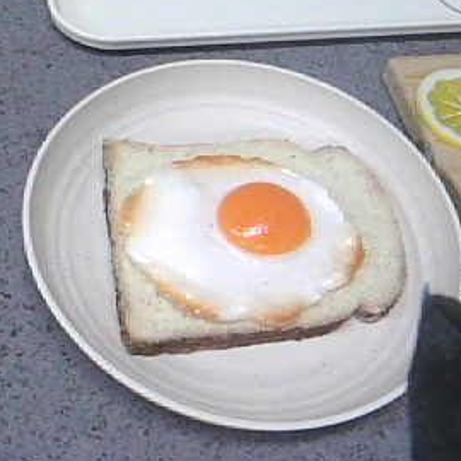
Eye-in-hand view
depth at the bread at pixel x=154, y=323:
0.343 meters
the bread at pixel x=154, y=323 - width:
0.134 meters
the round white plate at pixel x=335, y=376 camera distance:
0.353 meters
